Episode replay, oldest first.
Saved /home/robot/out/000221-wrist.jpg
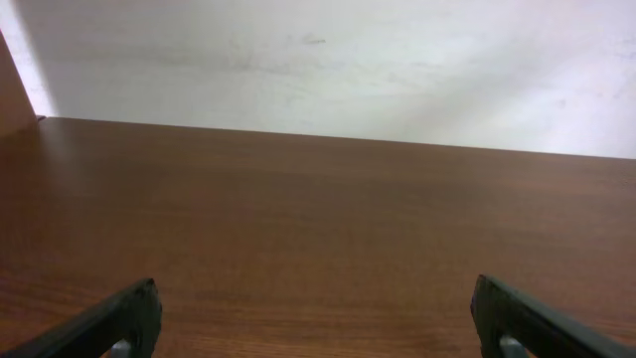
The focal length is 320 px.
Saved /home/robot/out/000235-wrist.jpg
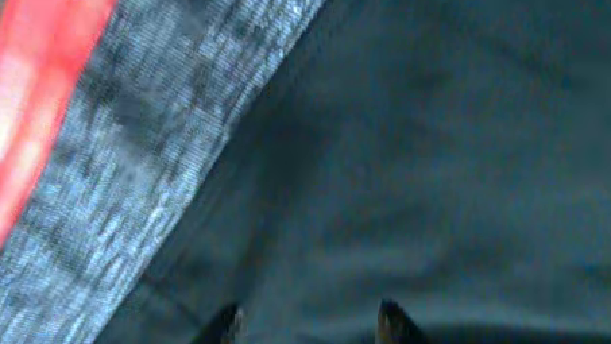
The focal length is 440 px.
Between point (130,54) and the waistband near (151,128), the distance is 2cm.
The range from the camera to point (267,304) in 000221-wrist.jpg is 29cm.
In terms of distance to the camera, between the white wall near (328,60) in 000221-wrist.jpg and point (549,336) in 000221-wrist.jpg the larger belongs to the white wall near (328,60) in 000221-wrist.jpg.
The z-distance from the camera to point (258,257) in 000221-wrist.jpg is 34cm.
